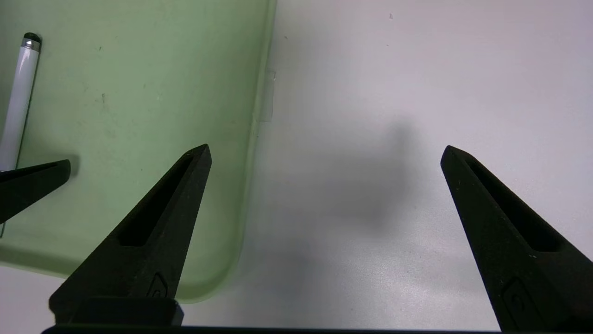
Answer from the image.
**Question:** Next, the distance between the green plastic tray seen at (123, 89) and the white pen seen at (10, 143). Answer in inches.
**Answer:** 3.3 in

